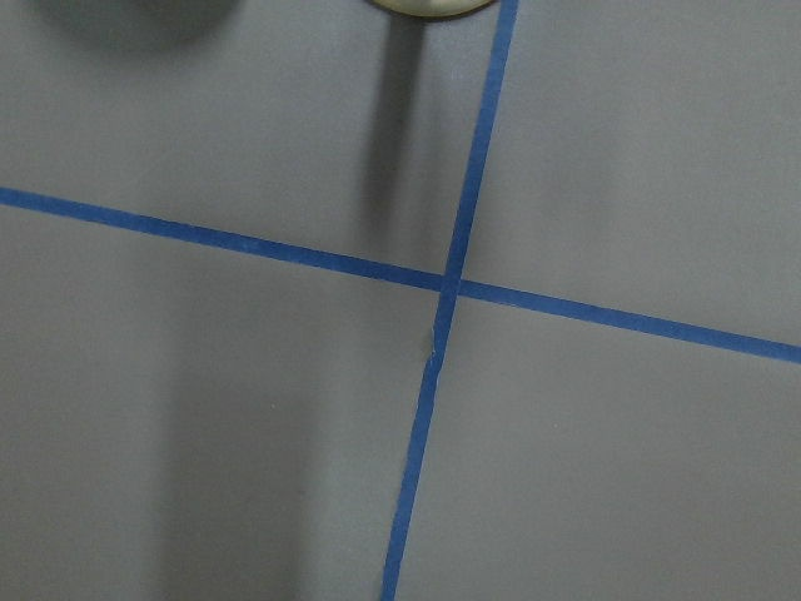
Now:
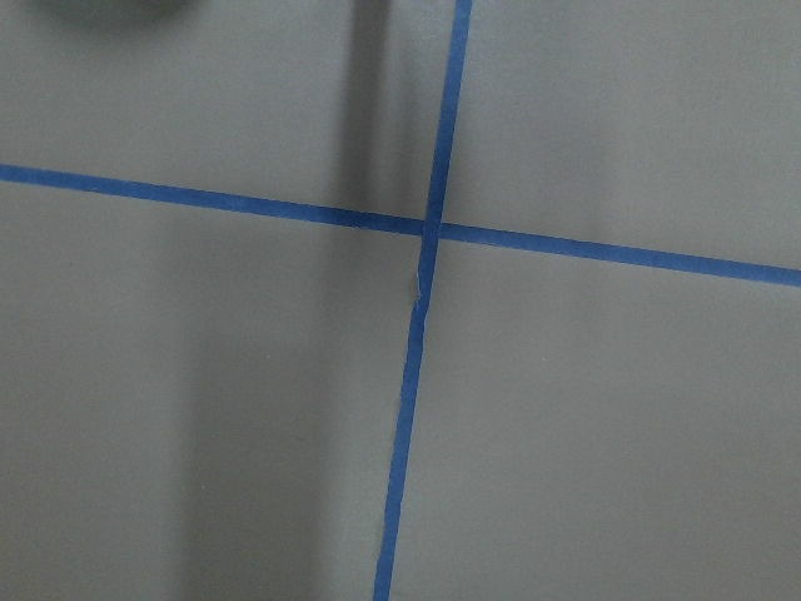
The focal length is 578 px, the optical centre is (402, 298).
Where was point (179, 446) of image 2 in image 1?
[175, 492]
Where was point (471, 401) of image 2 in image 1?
[478, 463]
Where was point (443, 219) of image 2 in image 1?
[463, 276]
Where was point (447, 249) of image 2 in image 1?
[465, 307]
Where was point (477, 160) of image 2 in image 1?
[502, 218]
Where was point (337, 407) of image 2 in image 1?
[341, 461]
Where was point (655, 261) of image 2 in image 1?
[675, 332]
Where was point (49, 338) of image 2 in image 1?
[44, 373]
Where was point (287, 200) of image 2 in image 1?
[302, 246]
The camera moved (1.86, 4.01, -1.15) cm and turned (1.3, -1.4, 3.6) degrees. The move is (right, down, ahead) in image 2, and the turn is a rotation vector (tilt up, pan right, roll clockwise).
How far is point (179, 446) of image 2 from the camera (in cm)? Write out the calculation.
In image 1: (175, 492)
Lens distortion: small
Corrected for the turn = (175, 492) rotated by (-1.3, 1.4, -3.6) degrees = (202, 518)
Parallax in y = 518 - 446 = 72 px
Pixels from centre = 518 - 298 = 220 px
Depth = (focal length · move down - pixels from centre · move ahead) / parallax = (578 · 4.01 - 220 · (-1.15)) / 72 = (2317.78 - (-253)) / 72 = 2570.78 / 72 = 35.7 cm
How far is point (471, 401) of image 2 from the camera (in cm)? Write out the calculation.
In image 1: (478, 463)
Lens distortion: small
Corrected for the turn = (478, 463) rotated by (-1.3, 1.4, -3.6) degrees = (504, 472)
Parallax in y = 472 - 401 = 71 px
Pixels from centre = 472 - 298 = 174 px
Depth = (focal length · move down - pixels from centre · move ahead) / parallax = (578 · 4.01 - 174 · (-1.15)) / 71 = (2317.78 - (-200.1)) / 71 = 2517.88 / 71 = 35.5 cm
